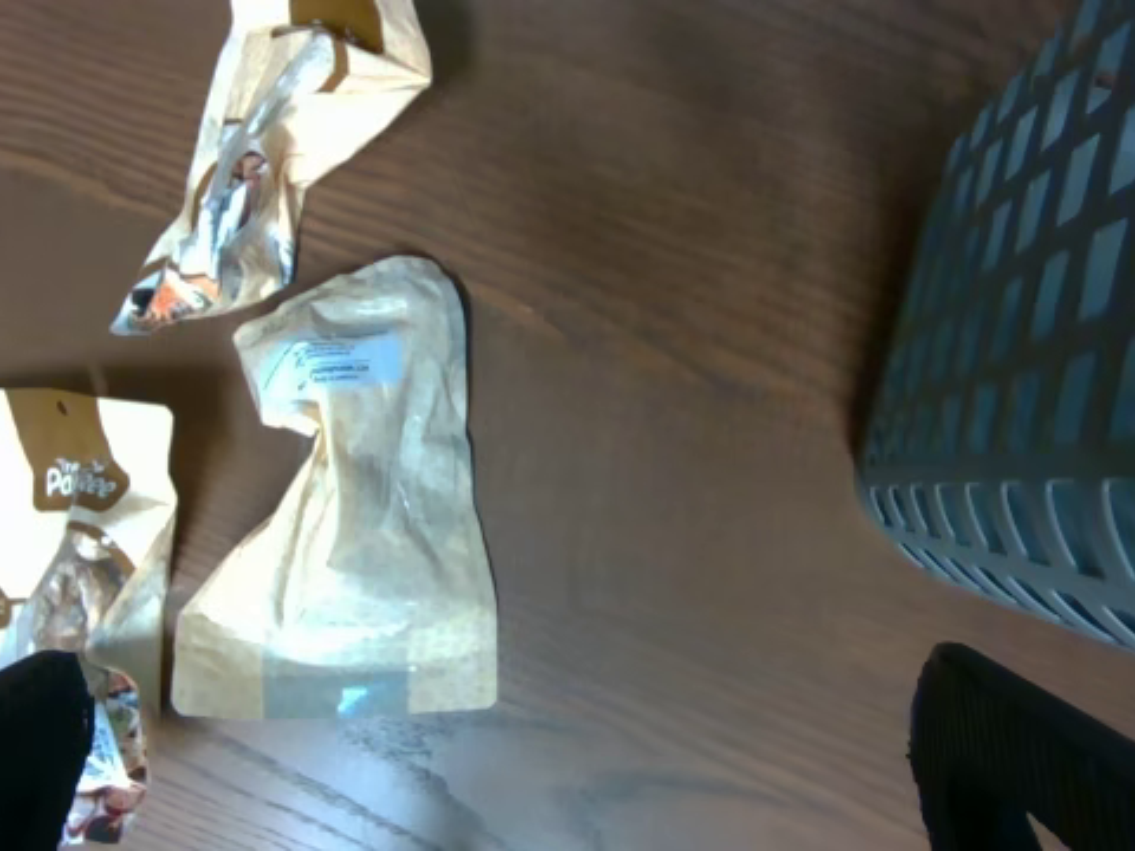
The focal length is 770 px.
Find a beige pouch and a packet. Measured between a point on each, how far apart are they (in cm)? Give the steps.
Beige pouch: pixel (67, 495), depth ≈ 39.2 cm
Packet: pixel (336, 625), depth ≈ 36.1 cm
Offset in the image plane ≈ 15.5 cm
Depth offset = 39.2 - 36.1 = 3.1 cm
Total distance = sqrt(offset in the image plane^2 + depth offset^2) = sqrt(15.5^2 + 3.1^2) = 15.8 cm
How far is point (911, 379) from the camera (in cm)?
32.3
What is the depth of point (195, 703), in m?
0.326
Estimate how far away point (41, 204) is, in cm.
42.4
